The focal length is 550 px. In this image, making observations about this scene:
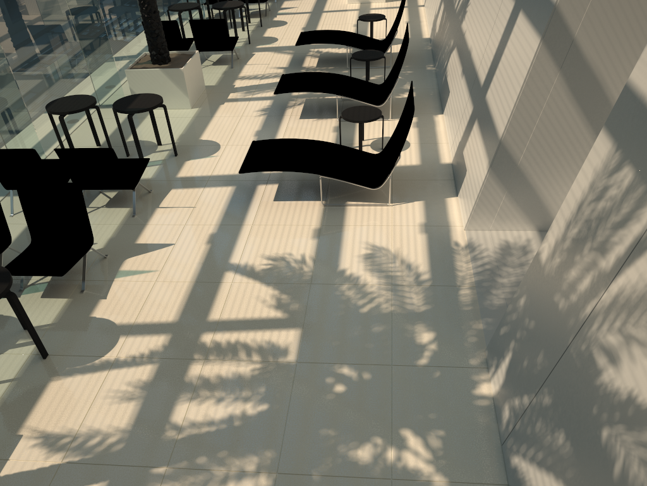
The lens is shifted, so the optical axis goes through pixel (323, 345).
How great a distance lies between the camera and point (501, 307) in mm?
5192

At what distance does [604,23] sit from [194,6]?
9807mm

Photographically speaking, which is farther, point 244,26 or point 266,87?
point 244,26

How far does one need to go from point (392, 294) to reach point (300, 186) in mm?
2532

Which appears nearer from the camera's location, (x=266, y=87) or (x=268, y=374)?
(x=268, y=374)

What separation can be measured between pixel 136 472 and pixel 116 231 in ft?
11.8

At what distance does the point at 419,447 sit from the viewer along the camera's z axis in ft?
13.4

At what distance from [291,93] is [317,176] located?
3.27 meters

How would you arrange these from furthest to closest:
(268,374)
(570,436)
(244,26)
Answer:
(244,26) → (268,374) → (570,436)

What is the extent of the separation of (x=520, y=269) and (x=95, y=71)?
797cm

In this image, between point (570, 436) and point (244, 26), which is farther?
point (244, 26)

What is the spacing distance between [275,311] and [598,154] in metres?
3.00

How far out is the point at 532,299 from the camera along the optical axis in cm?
399

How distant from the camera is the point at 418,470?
393cm

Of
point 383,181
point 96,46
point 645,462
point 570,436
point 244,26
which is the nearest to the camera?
point 645,462

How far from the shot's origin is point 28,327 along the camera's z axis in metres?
4.73

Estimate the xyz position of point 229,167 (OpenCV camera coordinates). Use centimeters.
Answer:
(-132, -248, 769)

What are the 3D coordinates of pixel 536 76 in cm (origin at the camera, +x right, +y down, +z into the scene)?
(195, -246, 505)

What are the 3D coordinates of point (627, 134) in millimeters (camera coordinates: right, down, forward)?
(1719, -1194, 3119)

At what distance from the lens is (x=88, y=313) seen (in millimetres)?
5438

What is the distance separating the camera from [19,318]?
521cm

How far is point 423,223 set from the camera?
6.35 meters

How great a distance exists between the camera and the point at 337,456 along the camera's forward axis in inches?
160
